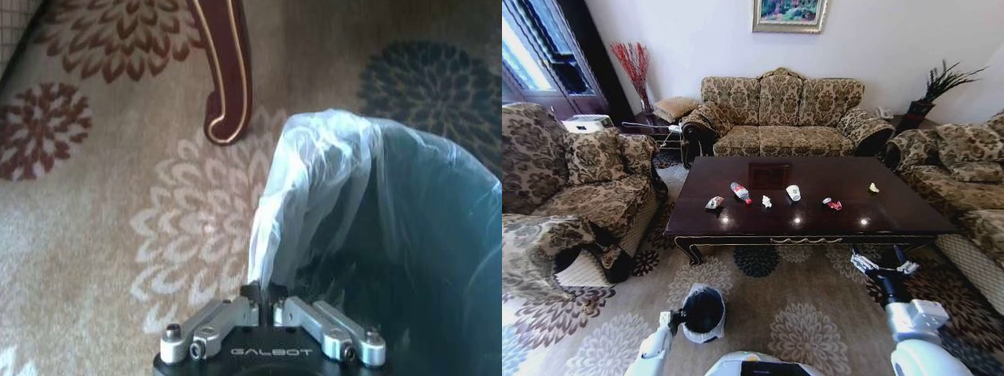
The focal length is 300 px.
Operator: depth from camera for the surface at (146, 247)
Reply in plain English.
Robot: I'd say 55.1 cm.
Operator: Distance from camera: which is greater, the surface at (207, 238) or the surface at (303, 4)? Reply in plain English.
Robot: The surface at (303, 4) lies farther out.
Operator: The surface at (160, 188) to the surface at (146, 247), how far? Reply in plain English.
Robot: It's about 10.2 cm.
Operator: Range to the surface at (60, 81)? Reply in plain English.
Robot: Estimated at 74.3 cm.
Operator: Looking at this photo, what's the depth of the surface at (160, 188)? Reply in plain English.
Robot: 60.9 cm from the camera.
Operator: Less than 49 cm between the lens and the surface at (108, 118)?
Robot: No.
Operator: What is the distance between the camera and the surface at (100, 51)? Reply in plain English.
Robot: Estimated at 79.2 cm.
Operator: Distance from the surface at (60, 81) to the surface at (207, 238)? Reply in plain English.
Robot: Just about 52.2 cm.
